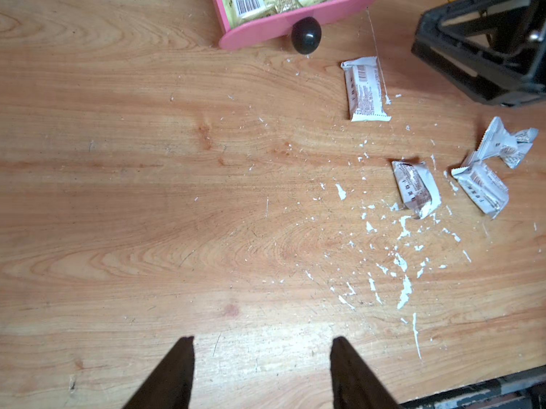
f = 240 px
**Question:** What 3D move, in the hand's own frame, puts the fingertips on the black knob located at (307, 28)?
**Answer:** right by 4.9 cm, then up by 13.1 cm, then forward by 23.1 cm

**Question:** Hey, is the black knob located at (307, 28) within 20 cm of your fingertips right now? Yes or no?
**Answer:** no

